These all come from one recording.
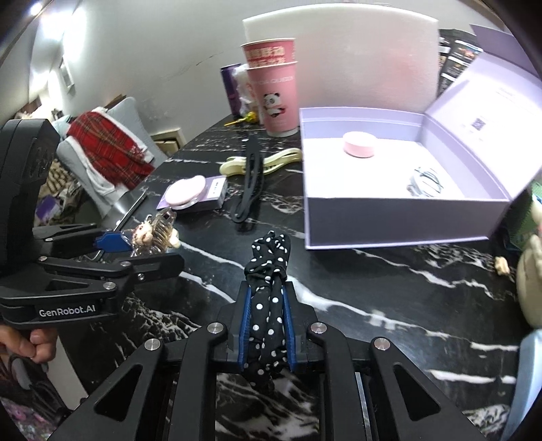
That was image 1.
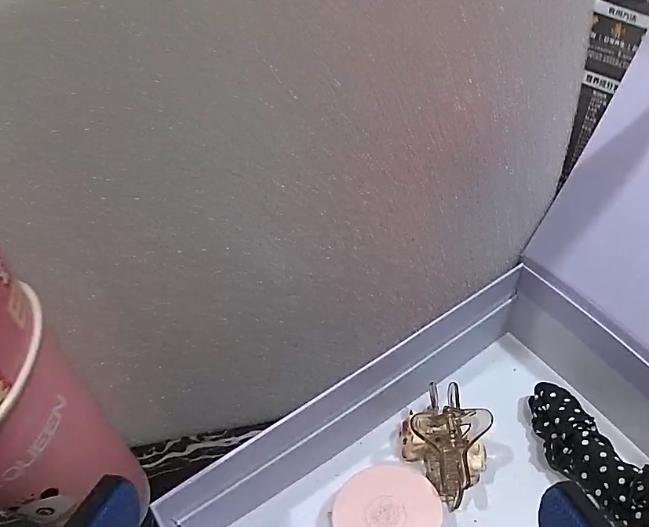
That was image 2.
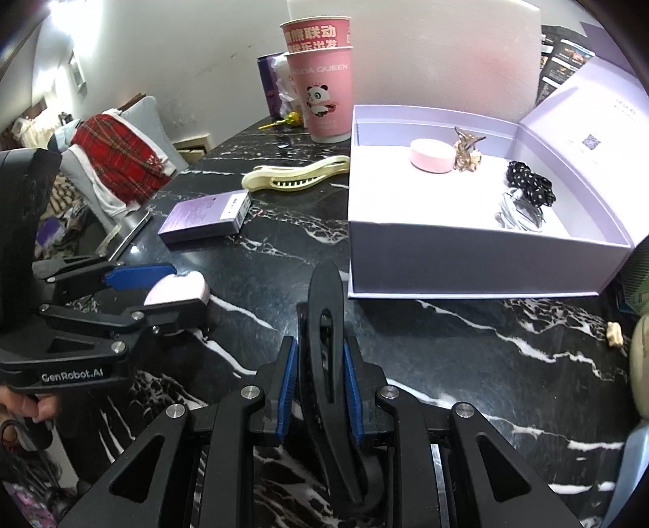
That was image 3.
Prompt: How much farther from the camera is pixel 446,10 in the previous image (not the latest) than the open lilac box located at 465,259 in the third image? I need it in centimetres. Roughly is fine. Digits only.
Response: 4

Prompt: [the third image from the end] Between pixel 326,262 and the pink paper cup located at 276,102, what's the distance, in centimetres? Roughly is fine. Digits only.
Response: 26

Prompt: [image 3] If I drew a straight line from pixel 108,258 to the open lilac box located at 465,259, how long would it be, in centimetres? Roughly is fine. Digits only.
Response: 34

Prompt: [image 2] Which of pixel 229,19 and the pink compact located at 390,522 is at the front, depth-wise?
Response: pixel 229,19

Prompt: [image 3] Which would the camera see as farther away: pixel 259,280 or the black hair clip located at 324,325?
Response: pixel 259,280

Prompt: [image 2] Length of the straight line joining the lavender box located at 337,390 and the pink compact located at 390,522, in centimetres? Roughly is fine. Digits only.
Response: 6

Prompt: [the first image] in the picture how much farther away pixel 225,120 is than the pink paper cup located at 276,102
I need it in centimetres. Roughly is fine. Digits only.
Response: 20

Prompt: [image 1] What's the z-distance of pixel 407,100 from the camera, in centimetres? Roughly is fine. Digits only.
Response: 24

